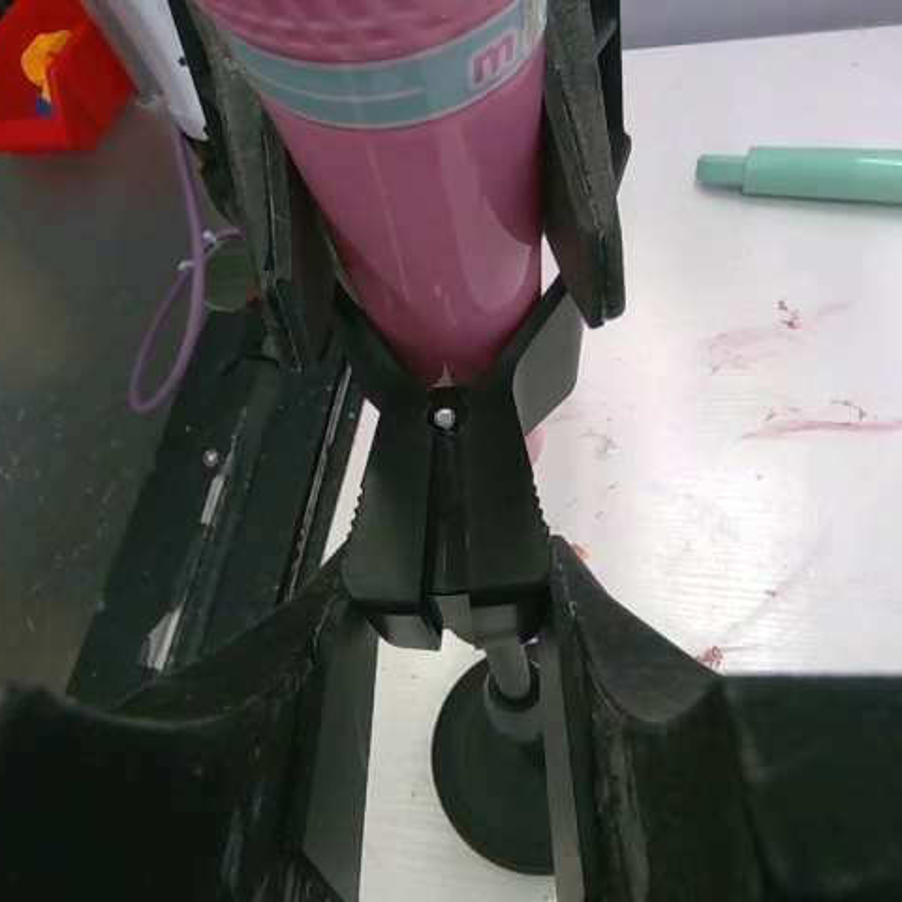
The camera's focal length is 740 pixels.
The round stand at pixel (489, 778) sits 265 mm from the gripper's fingertips.
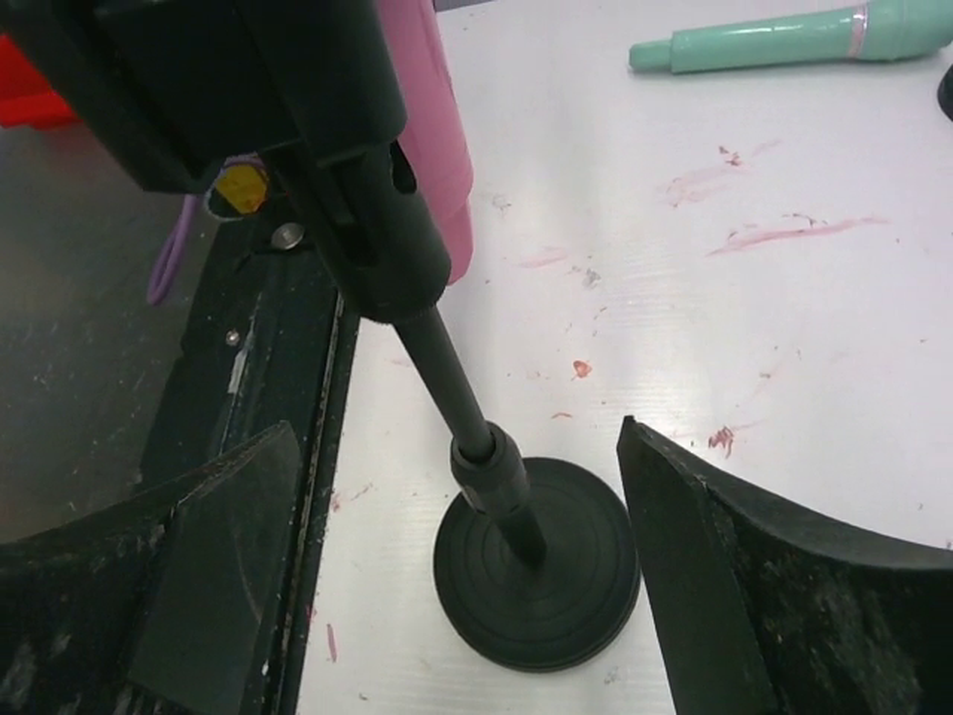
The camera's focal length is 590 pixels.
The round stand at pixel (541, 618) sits 180 mm from the gripper's fingertips.
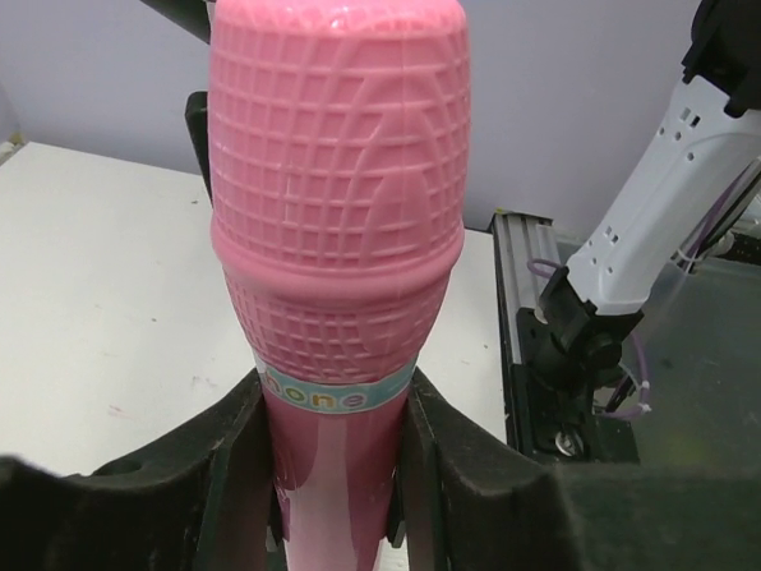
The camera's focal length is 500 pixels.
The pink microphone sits 96 mm from the gripper's fingertips.
